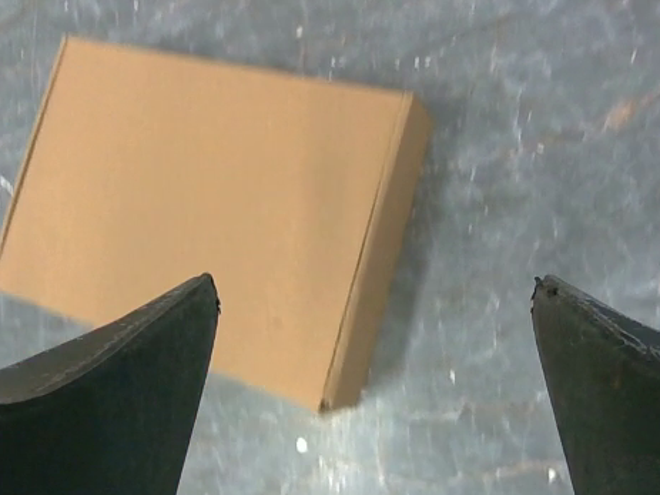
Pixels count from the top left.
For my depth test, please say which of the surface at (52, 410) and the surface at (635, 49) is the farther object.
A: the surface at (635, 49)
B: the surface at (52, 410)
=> A
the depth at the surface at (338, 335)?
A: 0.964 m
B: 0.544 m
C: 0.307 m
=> C
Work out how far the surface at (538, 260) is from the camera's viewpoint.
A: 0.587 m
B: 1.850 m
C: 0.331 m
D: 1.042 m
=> C
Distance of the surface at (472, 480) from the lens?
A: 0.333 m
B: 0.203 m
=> A
